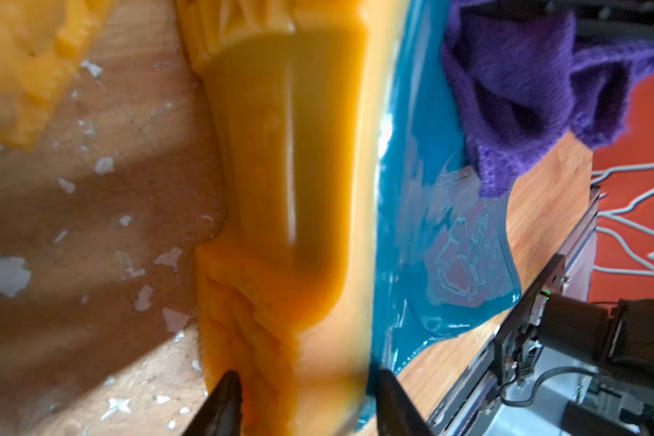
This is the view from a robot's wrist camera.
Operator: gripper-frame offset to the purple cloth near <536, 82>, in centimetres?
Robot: It's 8.5 centimetres right, 8.1 centimetres up and 5.6 centimetres forward.
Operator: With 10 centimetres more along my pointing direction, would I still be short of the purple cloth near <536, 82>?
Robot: no
